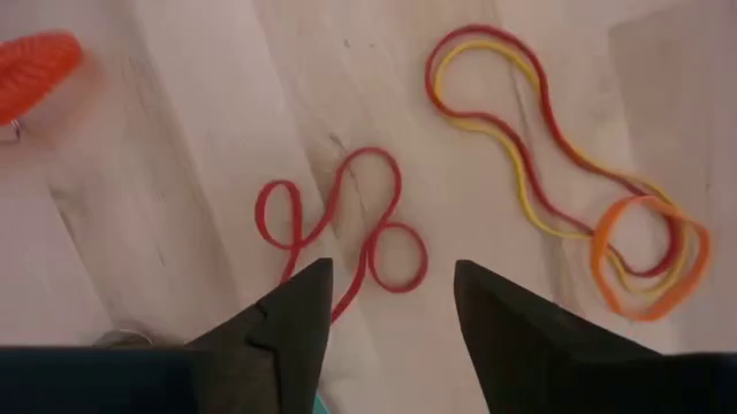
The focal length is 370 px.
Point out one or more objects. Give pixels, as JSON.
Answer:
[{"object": "looped red rubber band", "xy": [344, 230]}]

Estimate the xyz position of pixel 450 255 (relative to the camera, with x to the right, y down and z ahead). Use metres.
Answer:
(0.036, 0.020, 0.157)

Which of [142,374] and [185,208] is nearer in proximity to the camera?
[142,374]

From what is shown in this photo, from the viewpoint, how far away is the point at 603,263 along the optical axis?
0.168 m

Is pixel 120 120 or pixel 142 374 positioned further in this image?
pixel 120 120

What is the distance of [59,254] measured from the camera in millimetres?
136

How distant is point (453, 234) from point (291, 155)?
7.3 cm

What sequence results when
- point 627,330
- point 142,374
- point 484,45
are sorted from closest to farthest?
point 142,374 → point 484,45 → point 627,330

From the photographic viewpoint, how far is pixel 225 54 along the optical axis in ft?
0.449

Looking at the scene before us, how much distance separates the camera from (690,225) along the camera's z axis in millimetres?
172

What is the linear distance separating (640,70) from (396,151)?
0.114 metres

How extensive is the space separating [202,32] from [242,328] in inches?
4.60

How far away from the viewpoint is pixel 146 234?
14.0cm

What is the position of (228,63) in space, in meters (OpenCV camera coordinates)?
(-0.051, -0.054, 0.137)

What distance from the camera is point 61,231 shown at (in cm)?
13.5

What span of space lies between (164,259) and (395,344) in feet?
0.323

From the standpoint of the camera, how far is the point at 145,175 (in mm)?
137

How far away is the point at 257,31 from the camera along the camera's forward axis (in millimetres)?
138
